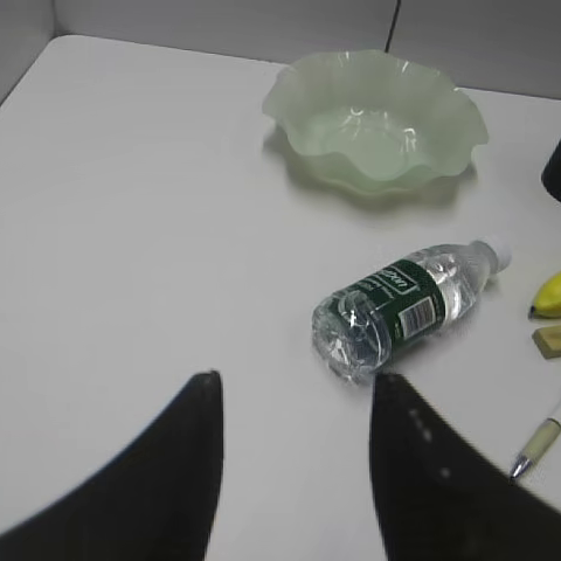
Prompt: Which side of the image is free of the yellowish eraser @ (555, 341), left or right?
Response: Left.

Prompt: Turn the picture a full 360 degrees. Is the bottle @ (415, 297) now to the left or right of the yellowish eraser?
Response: Left.

